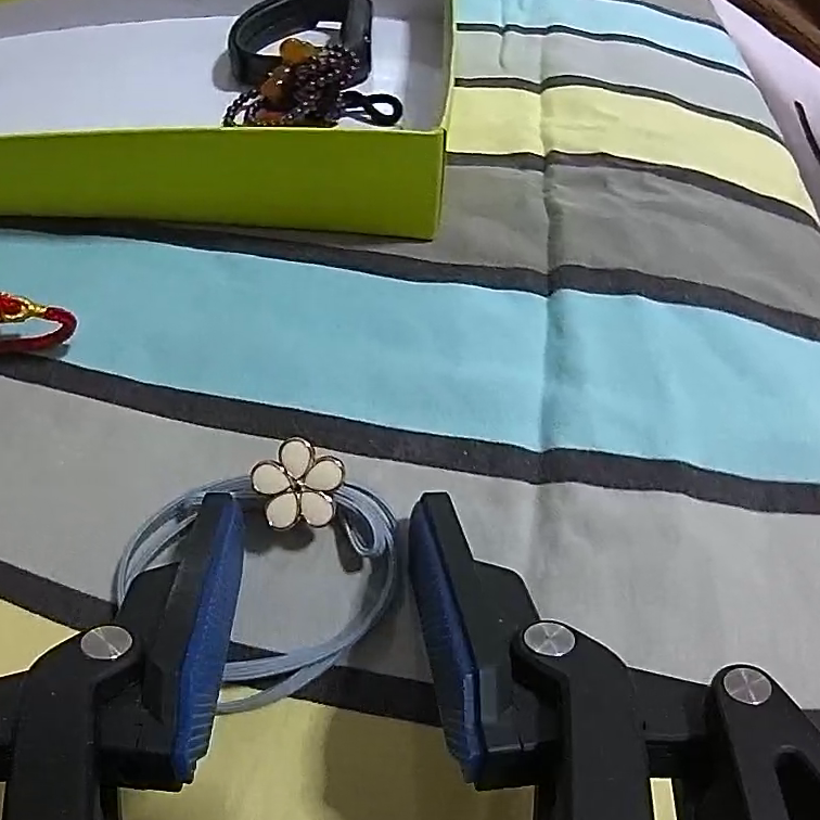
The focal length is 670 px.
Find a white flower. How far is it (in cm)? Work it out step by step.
Pixel: (304, 478)
Edge pixels: (251, 484), (342, 484)
Span in pixels = 342 - 251 = 91 px
Physical span ≈ 1.6 cm
Depth = focal length · physical span / span in pixels = 670 · 1.6 / 91 = 11.8 cm
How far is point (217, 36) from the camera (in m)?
0.26
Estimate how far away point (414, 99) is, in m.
0.22
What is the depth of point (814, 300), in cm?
15.0
